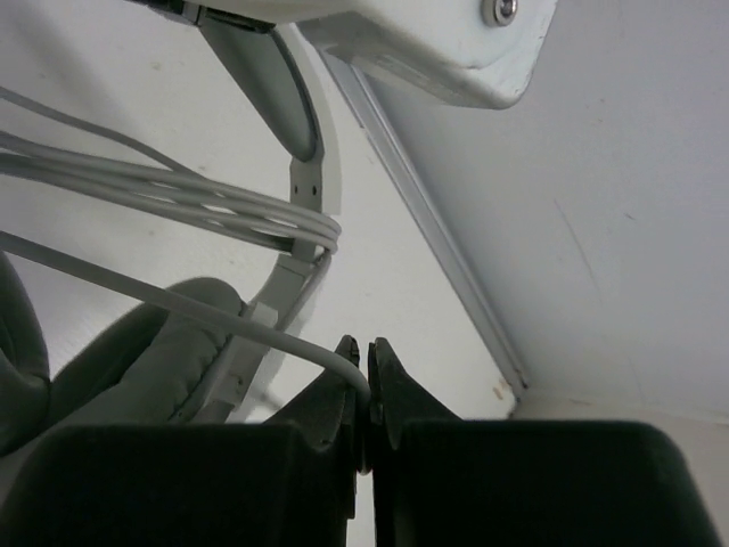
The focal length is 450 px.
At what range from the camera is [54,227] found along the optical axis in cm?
32.9

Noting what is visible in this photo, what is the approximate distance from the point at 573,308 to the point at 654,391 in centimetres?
16.9

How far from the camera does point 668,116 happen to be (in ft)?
1.290

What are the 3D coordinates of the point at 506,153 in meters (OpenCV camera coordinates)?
(0.156, -0.142, 0.513)

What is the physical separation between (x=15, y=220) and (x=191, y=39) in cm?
20.8

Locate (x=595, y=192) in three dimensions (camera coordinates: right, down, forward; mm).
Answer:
(243, -91, 481)

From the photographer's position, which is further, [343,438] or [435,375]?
[435,375]

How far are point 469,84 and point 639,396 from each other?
70.4 cm

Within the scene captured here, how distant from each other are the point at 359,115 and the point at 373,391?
0.477 metres

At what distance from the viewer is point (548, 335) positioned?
2.208 feet

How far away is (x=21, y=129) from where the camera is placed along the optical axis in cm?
31.6

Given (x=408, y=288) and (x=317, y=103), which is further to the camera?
(x=408, y=288)

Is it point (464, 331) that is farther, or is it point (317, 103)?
point (464, 331)

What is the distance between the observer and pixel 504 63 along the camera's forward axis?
3.30 inches

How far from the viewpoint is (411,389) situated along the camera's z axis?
0.097 m

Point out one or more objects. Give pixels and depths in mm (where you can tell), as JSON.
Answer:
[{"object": "grey ear cup", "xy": [149, 365]}, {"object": "headband", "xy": [302, 171], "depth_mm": 183}, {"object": "cable", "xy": [172, 299]}]

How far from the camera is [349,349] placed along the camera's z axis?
137 millimetres

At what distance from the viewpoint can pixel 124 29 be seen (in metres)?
0.356
